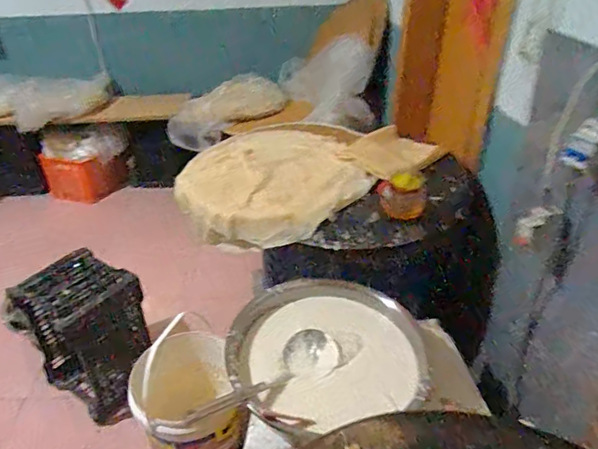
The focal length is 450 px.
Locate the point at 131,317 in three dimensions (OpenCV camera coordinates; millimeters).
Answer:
(-606, 338, 1609)

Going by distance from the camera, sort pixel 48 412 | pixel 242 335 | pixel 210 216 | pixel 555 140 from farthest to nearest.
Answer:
pixel 48 412, pixel 210 216, pixel 242 335, pixel 555 140

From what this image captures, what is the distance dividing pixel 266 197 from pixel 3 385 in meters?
1.306

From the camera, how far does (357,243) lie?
1068 millimetres

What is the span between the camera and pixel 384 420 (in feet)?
1.881

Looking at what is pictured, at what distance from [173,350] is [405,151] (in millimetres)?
877

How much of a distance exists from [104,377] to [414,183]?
49.81 inches

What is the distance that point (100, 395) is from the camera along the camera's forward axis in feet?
5.090

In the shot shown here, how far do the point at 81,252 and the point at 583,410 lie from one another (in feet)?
4.745

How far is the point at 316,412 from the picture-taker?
0.844m

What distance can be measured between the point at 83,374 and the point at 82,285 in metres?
0.343

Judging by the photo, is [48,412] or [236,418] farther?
[48,412]

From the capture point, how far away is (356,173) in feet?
3.948

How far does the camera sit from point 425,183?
105.6 centimetres

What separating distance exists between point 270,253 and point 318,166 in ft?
0.974

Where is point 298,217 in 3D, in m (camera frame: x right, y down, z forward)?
(-0.002, -0.017, 1.082)

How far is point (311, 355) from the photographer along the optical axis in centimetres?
91.3

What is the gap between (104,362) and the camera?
1601 mm

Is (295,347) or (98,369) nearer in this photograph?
(295,347)

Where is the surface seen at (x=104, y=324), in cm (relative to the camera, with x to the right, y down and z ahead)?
(-71.7, 36.7, 163.1)

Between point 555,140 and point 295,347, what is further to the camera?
point 295,347

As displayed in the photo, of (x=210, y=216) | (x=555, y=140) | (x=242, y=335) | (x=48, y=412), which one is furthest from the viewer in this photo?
(x=48, y=412)

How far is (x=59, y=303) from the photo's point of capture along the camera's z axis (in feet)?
4.965
